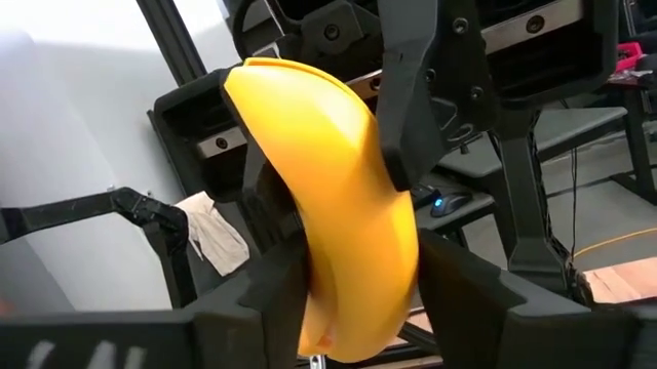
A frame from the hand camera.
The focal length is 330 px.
Seen from the camera, of the point at (151,142) and the point at (522,189) the further one is the point at (151,142).
Seen from the camera, of the point at (13,192) and the point at (525,298) the further one is the point at (13,192).
Seen from the camera, of the point at (632,107) and the point at (152,176) the further one is the point at (152,176).
